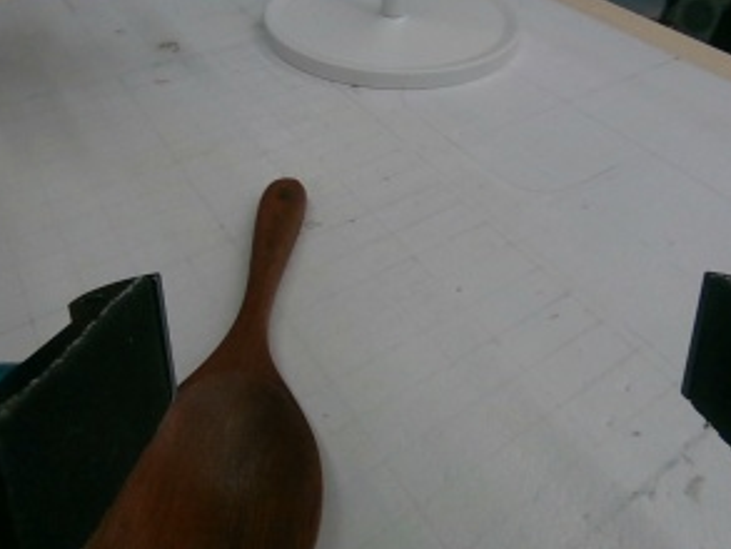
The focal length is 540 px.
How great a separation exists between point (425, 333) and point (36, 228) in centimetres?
20.5

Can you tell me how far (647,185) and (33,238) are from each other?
33.3 cm

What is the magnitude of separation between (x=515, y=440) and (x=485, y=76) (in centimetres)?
28.3

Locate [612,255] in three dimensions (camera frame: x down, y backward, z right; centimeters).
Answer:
(-0.9, -27.0, 12.4)

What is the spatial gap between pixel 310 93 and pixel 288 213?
0.141 metres

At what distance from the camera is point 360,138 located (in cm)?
33.6

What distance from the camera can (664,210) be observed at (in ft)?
0.962

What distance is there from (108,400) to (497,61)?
39.3cm

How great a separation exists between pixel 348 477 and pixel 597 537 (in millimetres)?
86

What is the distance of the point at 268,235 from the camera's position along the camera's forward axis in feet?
0.843

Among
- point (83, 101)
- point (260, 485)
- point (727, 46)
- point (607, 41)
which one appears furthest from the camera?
point (727, 46)

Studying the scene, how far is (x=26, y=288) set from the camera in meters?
0.250

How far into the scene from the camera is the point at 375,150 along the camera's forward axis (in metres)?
0.328

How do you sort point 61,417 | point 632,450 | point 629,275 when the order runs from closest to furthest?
point 61,417 → point 632,450 → point 629,275

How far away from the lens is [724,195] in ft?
0.992

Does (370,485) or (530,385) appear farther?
(530,385)

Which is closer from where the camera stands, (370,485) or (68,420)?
(68,420)

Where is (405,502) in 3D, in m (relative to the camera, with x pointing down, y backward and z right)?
(0.079, -0.187, 0.014)

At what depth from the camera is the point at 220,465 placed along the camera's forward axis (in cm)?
17.8

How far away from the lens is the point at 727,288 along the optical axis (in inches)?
3.01

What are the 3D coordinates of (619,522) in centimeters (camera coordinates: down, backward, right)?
(8.5, -18.4, 8.7)

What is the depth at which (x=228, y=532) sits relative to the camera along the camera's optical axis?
0.167 meters

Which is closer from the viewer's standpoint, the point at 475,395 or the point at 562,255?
the point at 475,395
